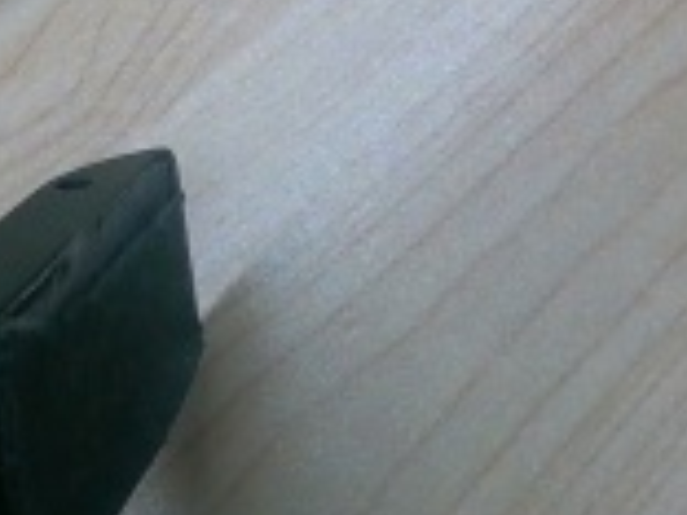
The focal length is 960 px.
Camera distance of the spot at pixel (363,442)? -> Estimated at 9.9 centimetres.
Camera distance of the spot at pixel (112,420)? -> Estimated at 8.1 centimetres.
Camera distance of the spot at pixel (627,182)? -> Estimated at 10.5 centimetres.
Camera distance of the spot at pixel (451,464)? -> Estimated at 9.7 centimetres.
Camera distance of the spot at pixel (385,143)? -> Estimated at 11.2 centimetres.
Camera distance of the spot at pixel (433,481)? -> Estimated at 9.7 centimetres.
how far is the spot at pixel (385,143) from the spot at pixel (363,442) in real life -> Just about 3.5 centimetres.
